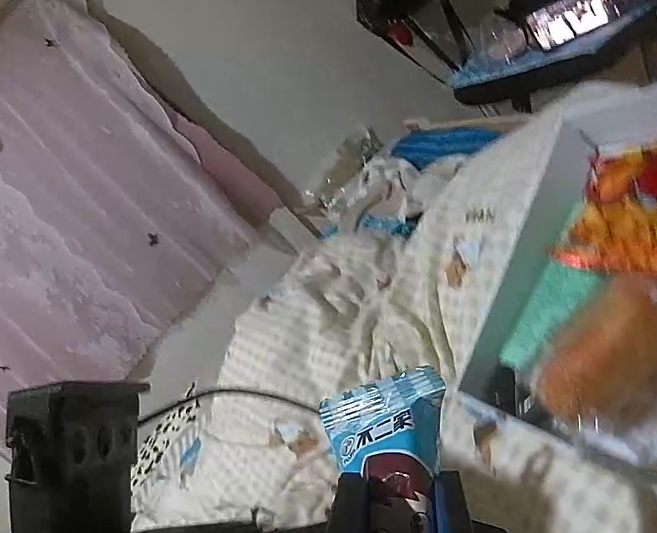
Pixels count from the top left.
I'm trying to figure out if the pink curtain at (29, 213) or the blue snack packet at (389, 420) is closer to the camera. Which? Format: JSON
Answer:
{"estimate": "blue snack packet"}
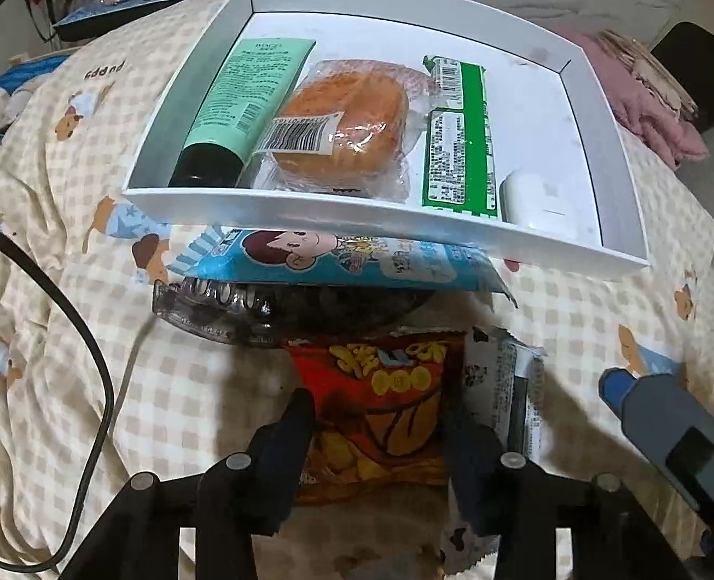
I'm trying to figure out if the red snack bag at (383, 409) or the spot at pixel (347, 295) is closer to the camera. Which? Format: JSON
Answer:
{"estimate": "red snack bag at (383, 409)"}
